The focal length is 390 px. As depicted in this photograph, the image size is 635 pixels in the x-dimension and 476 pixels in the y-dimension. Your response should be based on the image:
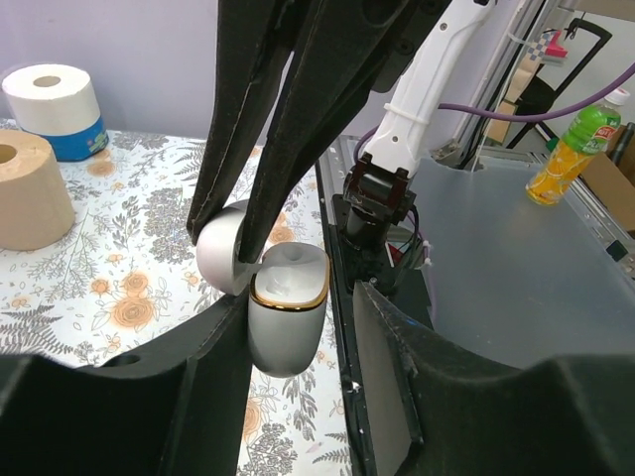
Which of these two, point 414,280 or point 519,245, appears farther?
point 519,245

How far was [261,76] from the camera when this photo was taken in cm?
9.6

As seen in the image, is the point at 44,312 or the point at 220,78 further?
the point at 44,312

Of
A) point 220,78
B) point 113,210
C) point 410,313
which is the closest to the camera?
point 220,78

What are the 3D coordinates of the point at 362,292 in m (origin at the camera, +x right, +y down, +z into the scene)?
(0.017, 0.017, 0.128)

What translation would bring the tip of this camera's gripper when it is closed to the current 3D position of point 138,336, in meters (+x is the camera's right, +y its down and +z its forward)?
(-0.186, 0.086, 0.274)

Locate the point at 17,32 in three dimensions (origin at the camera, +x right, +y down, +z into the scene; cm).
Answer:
(-45.7, -32.7, 60.2)

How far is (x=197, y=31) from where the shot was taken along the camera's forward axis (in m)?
0.620

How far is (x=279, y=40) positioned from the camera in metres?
0.096

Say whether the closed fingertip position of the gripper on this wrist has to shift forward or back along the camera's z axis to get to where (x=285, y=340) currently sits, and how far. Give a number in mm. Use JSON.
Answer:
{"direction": "back", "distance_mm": 40}

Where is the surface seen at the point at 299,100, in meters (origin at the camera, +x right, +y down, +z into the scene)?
(-0.003, -0.034, 0.095)

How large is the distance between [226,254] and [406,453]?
65 millimetres

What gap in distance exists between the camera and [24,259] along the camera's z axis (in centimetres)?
46.6

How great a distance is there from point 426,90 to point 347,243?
0.768 ft

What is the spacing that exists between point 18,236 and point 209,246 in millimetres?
473

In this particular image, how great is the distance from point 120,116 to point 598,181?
5.048 ft

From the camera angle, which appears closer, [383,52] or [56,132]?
[383,52]

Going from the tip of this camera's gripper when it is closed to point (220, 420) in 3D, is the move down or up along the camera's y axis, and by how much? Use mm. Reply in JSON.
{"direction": "down", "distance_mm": 19}

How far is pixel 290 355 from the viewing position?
4.41 inches

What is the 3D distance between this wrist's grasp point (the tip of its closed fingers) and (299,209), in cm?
47.2

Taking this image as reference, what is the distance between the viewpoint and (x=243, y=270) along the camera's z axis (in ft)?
0.381

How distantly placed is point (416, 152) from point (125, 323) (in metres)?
0.380

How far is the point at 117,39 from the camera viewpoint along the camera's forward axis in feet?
2.029

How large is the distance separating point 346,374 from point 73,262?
1.171ft

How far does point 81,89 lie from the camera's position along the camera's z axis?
55.7cm

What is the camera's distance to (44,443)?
32 mm

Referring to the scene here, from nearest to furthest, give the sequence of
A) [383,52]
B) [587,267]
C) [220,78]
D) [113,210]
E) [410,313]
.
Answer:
[220,78] → [383,52] → [410,313] → [113,210] → [587,267]
